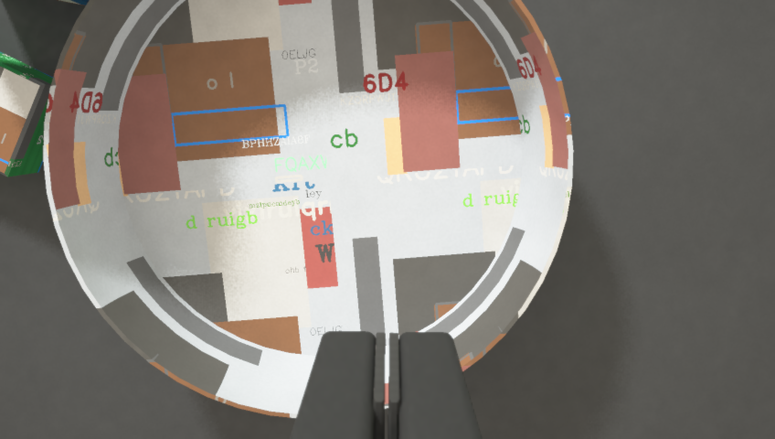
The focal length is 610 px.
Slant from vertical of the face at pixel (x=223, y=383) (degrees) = 5
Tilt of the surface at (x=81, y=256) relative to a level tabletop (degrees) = 86
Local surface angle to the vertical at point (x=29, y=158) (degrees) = 0
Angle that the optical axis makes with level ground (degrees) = 81
